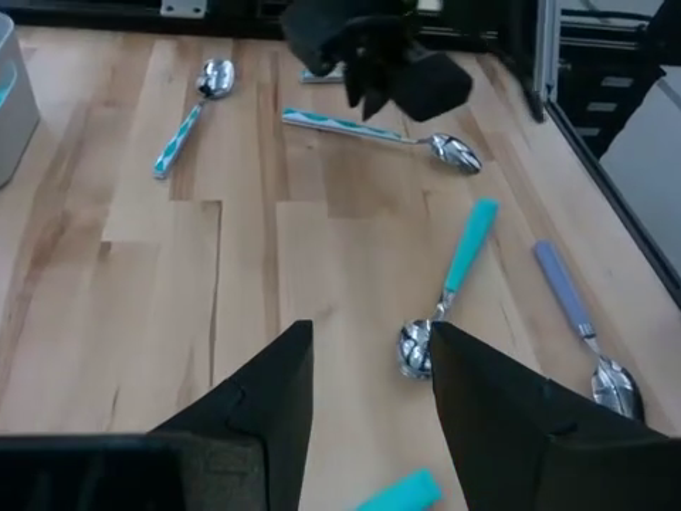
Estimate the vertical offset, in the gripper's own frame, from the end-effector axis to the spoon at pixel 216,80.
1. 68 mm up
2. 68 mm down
1. 68 mm up
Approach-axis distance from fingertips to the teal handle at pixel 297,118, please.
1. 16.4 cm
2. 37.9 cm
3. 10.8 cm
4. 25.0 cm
2. 37.9 cm
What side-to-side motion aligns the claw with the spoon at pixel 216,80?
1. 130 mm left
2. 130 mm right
1. 130 mm left
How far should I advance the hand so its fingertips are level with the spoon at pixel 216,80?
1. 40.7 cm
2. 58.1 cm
1. 40.7 cm
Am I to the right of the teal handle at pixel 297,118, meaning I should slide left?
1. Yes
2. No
1. Yes
